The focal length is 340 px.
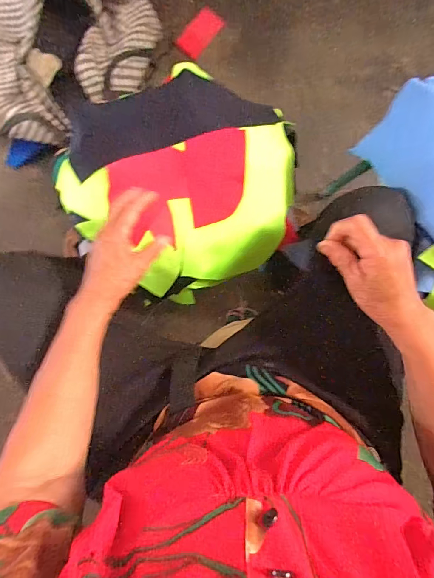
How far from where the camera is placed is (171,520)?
233mm

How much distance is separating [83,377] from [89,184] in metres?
0.318

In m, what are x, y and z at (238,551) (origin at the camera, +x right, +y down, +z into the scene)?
(0.013, 0.158, 0.200)

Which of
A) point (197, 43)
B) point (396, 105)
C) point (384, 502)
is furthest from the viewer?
point (197, 43)

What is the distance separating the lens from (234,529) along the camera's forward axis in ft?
0.703

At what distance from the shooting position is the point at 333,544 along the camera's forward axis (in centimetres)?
20.0

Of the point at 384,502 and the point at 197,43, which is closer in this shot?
the point at 384,502

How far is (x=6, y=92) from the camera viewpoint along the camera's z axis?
2.562 feet

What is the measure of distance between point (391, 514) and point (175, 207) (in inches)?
17.35

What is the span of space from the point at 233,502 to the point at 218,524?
0.018 m

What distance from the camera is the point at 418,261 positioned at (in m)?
0.414

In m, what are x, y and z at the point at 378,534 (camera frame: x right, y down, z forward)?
(0.101, 0.154, 0.208)

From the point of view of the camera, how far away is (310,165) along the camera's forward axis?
3.040 feet

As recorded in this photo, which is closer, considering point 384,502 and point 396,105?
point 384,502

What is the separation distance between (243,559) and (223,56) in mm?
1037

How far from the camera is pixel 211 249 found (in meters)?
0.538

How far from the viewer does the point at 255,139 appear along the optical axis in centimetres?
53.2

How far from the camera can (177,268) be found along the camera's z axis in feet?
1.763

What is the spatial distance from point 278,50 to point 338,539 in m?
1.063

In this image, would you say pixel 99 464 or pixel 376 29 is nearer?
pixel 99 464

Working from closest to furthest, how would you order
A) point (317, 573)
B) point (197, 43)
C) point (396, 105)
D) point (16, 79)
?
point (317, 573) → point (396, 105) → point (16, 79) → point (197, 43)

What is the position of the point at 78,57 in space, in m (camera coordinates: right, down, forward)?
(-0.297, -0.498, 0.750)

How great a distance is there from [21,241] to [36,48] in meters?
0.442
